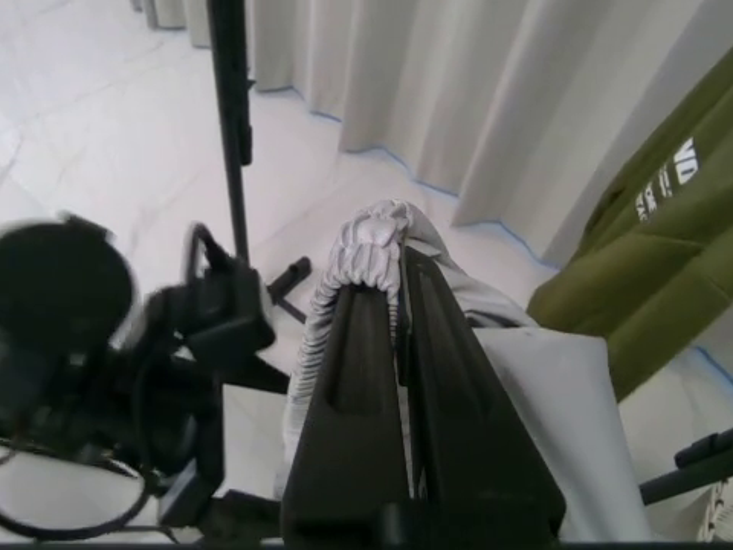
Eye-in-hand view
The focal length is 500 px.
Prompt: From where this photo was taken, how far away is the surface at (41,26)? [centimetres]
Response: 163.6

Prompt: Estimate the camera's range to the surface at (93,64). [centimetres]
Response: 154.9

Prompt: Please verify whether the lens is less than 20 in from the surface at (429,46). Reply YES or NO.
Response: NO

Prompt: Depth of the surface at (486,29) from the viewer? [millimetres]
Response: 1068

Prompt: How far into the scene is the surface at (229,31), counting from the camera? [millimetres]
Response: 581

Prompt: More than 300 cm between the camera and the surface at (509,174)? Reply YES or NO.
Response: NO

